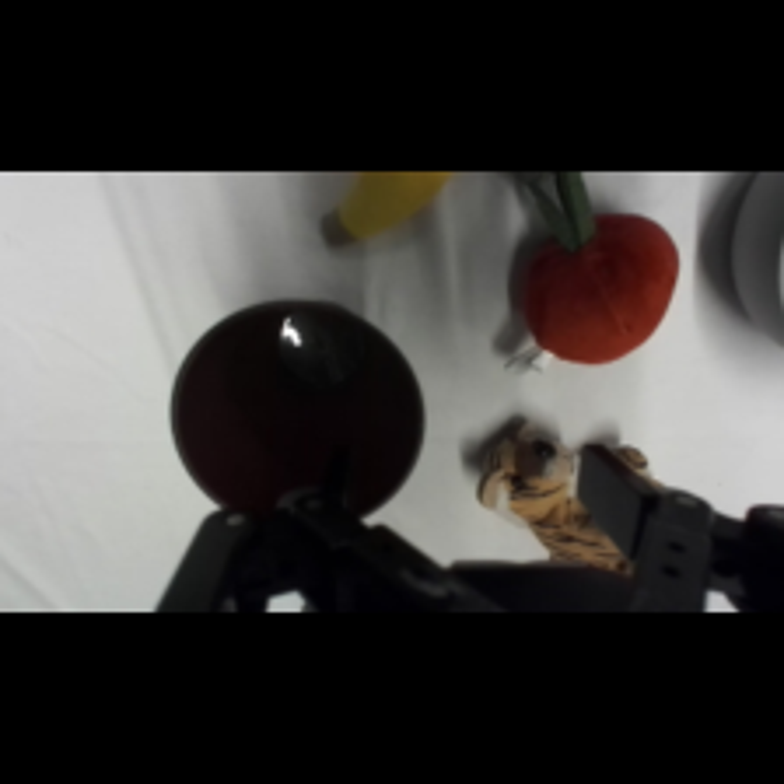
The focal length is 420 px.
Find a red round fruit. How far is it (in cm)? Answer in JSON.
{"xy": [600, 302], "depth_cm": 21.2}
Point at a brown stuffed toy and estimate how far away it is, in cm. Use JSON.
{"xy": [533, 470], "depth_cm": 26.5}
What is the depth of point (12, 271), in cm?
24.6
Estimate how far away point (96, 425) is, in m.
0.28
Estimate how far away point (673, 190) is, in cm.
25.6
